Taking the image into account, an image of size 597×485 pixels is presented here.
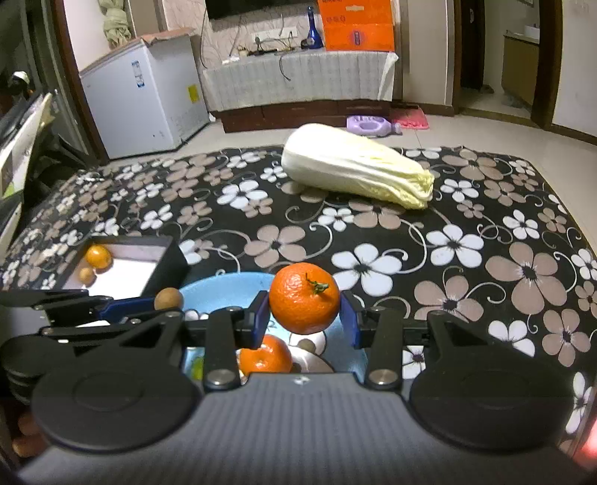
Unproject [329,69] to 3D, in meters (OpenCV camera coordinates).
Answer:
(0.157, -0.947, 1.439)

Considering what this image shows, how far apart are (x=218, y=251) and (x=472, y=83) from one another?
3373 mm

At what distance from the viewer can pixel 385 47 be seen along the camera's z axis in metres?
1.287

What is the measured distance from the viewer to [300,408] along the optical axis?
0.046 meters

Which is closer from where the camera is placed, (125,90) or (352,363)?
(352,363)

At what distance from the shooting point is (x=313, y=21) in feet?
4.809

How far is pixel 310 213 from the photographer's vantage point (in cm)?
35.5

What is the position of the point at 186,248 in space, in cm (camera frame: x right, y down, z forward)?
(-14.8, 2.4, 33.1)

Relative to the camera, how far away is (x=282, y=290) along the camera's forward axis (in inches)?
5.25

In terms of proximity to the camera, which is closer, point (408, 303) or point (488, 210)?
point (408, 303)

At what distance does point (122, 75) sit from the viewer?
1406 mm

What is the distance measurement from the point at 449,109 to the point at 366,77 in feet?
2.609

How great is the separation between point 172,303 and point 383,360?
7.38 inches

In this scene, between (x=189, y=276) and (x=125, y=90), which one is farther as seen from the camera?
(x=125, y=90)

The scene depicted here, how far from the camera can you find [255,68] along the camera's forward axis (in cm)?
151.0

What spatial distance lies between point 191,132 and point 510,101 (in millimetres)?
3182

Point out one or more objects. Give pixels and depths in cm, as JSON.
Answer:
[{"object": "tangerine", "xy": [303, 297], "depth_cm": 13.0}, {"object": "white freezer", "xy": [149, 97], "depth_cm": 152.0}, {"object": "covered low cabinet", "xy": [298, 78], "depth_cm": 151.8}]

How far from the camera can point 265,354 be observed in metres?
0.180
